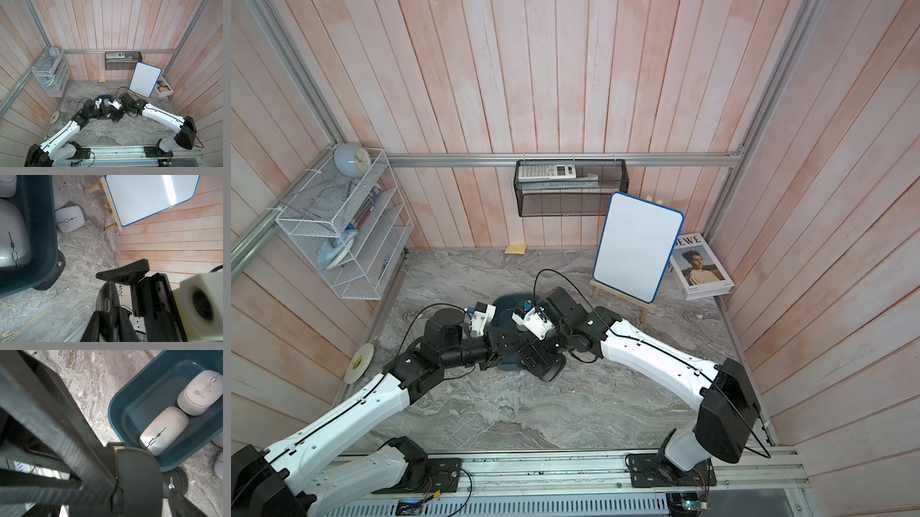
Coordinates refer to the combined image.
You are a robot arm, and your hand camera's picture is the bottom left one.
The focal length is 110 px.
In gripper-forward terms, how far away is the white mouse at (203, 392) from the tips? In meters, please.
0.164m

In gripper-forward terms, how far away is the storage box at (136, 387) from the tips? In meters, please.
0.199m

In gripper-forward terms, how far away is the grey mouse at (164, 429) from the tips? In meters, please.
0.147m

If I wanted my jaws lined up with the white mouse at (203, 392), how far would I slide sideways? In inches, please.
right 6.6in

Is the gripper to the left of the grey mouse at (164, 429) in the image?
yes

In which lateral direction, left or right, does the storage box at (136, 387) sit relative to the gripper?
right

